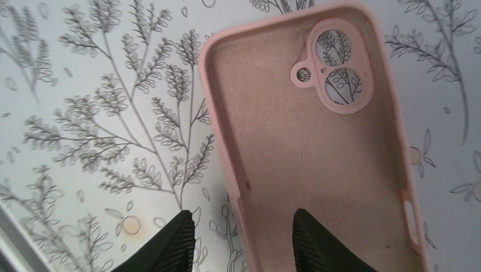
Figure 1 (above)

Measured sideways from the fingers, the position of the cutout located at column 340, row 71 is 4 cm to the right.
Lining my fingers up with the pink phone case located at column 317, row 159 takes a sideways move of 3 cm to the right.
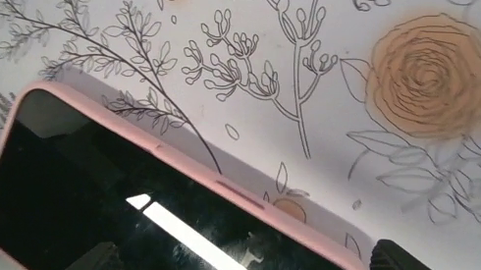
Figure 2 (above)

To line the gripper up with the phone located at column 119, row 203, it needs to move 5 cm to the left.
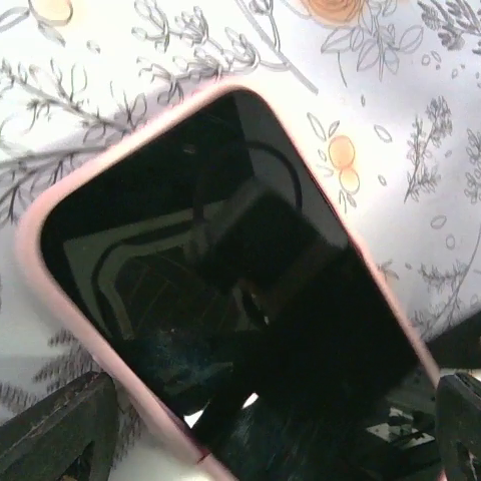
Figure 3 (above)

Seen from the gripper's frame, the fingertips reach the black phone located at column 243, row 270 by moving 1 cm to the left, 2 cm up and 3 cm forward.
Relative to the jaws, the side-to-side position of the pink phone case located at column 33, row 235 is 5 cm to the left.
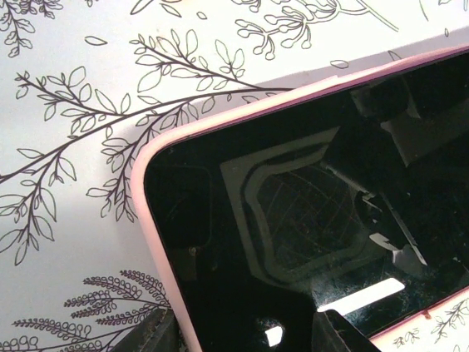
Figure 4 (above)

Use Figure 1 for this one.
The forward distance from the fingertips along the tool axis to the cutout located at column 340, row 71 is 4 cm.
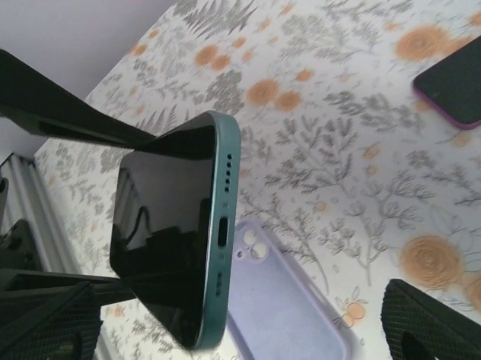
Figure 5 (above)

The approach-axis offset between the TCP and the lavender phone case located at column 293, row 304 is 13 cm.
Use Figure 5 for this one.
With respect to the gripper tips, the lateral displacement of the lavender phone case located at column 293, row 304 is 4 cm to the right.
